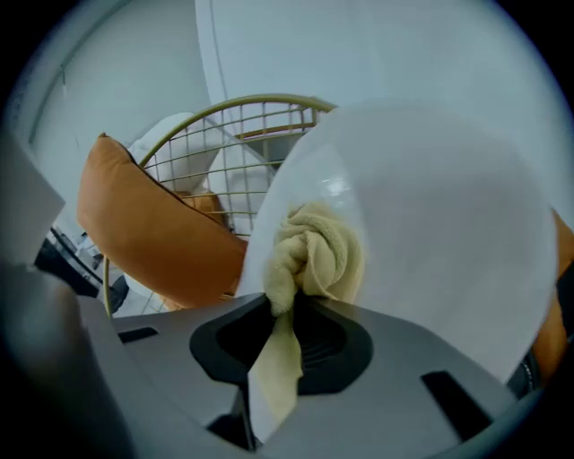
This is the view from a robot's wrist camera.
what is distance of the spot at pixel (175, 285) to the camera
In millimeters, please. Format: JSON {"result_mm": 164}
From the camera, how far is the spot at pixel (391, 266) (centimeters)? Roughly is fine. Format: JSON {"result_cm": 8}
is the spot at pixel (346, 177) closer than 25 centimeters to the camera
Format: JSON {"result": true}
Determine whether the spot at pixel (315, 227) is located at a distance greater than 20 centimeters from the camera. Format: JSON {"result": false}
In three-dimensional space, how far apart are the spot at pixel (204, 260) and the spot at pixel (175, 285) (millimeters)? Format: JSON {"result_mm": 67}
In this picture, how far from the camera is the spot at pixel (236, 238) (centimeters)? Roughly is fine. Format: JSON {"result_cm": 22}
